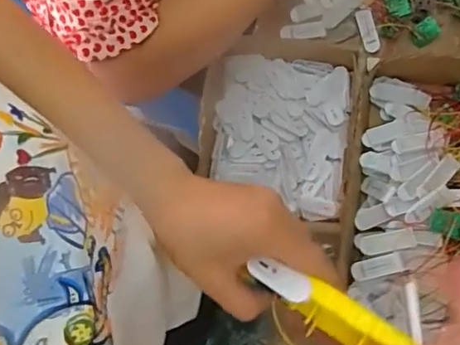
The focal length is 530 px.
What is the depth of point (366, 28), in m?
0.673
